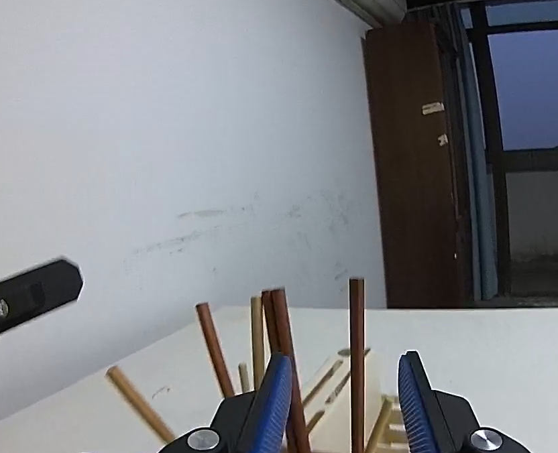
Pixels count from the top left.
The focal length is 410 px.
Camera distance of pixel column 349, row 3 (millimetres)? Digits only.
2118
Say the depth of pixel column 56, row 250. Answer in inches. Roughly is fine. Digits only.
32
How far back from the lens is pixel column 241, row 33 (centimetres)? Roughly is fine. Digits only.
137
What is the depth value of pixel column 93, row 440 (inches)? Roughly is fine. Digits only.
20
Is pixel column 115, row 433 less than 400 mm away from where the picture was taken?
nope
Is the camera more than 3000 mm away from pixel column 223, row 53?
nope
